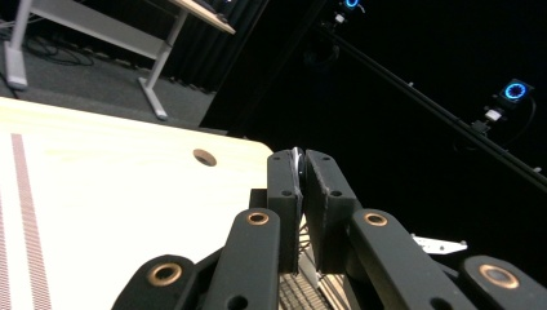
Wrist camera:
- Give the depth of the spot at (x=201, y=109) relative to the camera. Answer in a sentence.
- The distance from the camera to the spot at (x=201, y=109) is 2.43 meters.
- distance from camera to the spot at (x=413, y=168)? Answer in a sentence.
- From the lens, the spot at (x=413, y=168) is about 1.28 meters away.
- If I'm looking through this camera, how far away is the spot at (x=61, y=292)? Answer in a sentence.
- In camera coordinates, the spot at (x=61, y=292) has a depth of 0.23 meters.
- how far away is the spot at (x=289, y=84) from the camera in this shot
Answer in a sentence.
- The camera is separated from the spot at (x=289, y=84) by 1.76 meters.
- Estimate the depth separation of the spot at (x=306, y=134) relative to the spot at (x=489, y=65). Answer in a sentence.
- How much farther the spot at (x=306, y=134) is than the spot at (x=489, y=65) from the camera: 0.53 meters.
